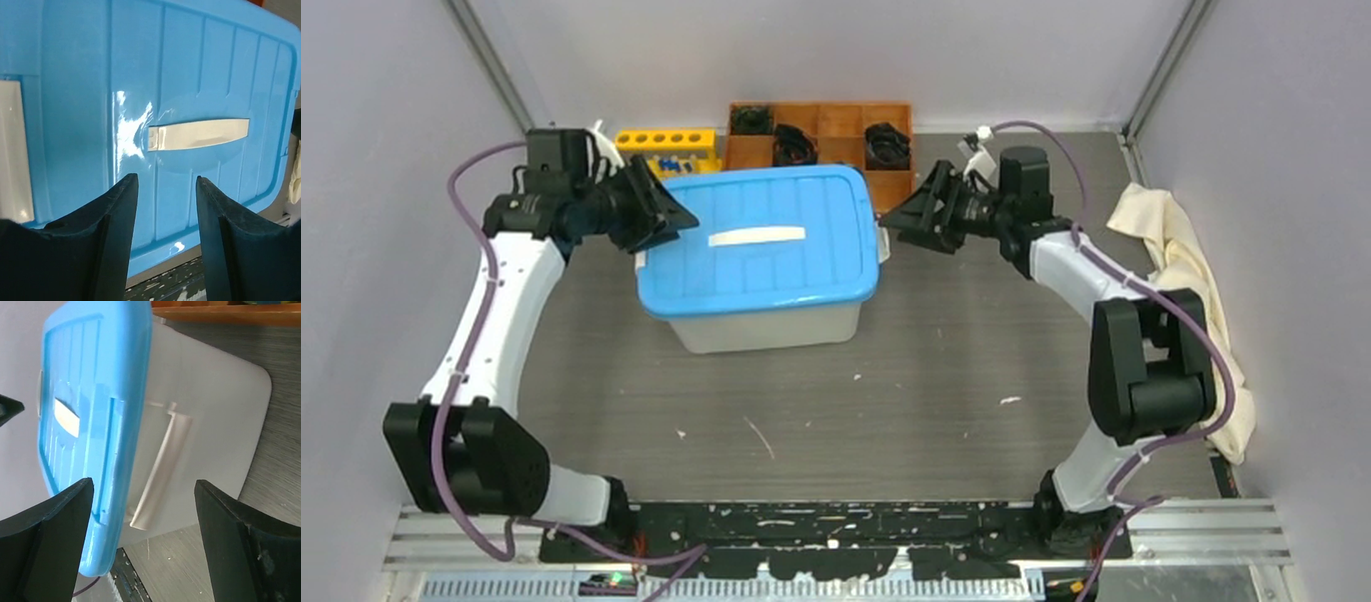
claw tip to the white clip located at <3, 147> distance:
9.0cm.
